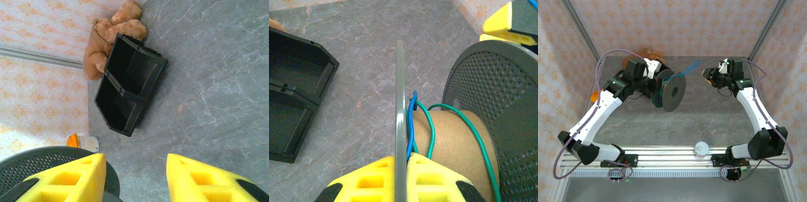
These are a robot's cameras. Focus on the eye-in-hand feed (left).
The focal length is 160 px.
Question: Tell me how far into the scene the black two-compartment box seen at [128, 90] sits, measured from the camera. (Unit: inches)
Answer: Approx. 16.9 in

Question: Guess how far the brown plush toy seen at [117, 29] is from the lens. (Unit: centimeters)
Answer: Approx. 48.0 cm

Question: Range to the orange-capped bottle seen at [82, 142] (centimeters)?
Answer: Approx. 64.4 cm

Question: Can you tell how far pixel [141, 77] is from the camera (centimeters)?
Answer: Approx. 49.4 cm

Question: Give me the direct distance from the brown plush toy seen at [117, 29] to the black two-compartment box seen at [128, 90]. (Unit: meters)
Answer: Approx. 0.192 m

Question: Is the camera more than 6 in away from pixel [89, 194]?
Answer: Nope

